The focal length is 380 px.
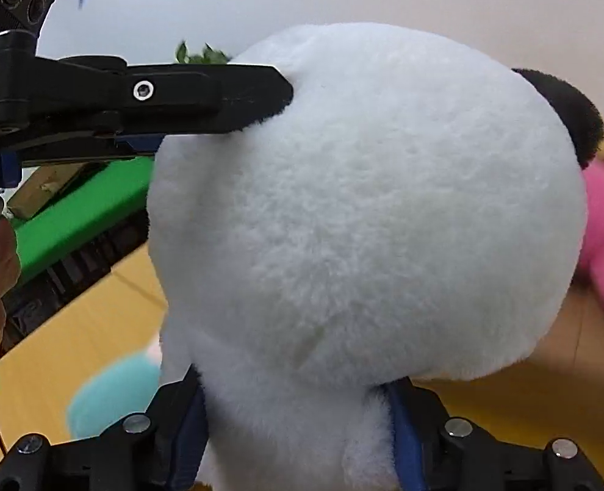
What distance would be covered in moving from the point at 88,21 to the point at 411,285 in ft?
7.644

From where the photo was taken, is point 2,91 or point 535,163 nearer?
point 2,91

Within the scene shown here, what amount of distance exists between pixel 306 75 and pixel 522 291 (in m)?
0.089

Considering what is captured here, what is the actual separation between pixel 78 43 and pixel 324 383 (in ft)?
8.331

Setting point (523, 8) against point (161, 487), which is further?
point (523, 8)

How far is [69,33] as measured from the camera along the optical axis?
179.4 centimetres

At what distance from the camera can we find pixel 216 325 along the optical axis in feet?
0.357

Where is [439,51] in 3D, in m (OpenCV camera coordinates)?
(0.044, -0.062, 0.102)

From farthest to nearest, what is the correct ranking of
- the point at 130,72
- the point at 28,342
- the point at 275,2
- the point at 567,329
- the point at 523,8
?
the point at 275,2 > the point at 523,8 > the point at 28,342 > the point at 567,329 > the point at 130,72

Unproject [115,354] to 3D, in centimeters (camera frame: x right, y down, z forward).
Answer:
(-22.6, 13.2, 40.2)

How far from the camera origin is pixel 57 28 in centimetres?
185.2

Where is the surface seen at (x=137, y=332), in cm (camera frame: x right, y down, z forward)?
(-20.3, 10.7, 42.5)

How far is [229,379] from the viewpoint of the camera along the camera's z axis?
0.351ft

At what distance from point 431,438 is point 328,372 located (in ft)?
0.113

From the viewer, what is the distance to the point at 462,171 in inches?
3.60

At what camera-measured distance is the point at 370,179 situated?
95 millimetres

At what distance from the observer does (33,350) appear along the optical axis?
0.453 m

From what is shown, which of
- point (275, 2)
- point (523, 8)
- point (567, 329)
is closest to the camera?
point (567, 329)

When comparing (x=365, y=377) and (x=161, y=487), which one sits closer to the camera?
(x=161, y=487)

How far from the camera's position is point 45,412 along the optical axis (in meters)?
0.341

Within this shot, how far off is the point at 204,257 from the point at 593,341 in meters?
0.313

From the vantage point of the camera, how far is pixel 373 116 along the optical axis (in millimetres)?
98

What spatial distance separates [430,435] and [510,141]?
8.0 cm
